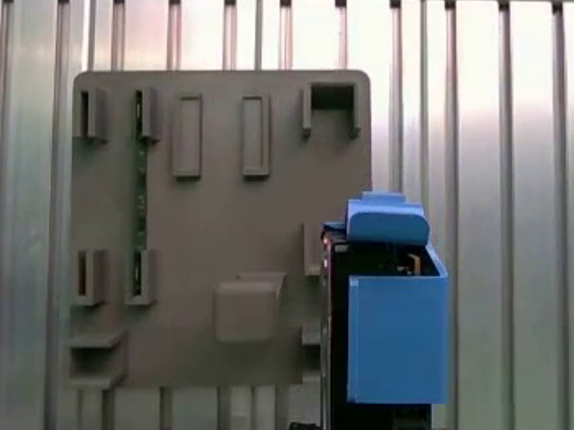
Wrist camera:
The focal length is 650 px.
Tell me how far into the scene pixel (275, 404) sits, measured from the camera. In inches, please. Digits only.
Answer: 17.9
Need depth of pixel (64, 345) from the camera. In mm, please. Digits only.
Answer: 460
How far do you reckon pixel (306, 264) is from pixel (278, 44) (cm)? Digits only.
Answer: 15.6
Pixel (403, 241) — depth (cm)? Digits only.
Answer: 13.7
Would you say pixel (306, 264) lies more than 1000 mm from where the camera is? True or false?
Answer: false
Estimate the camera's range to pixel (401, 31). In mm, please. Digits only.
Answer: 452
